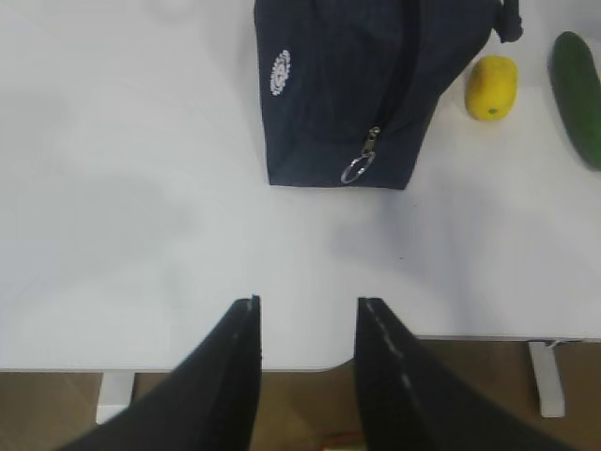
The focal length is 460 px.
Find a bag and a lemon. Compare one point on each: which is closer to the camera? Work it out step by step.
Bag: at (347, 85), depth: about 31.6 cm
Lemon: at (493, 86), depth: about 45.4 cm
Compare the depths: 31.6 < 45.4
Answer: bag
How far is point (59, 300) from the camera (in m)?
0.376
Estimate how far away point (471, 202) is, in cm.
44.3
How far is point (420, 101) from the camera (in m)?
0.339
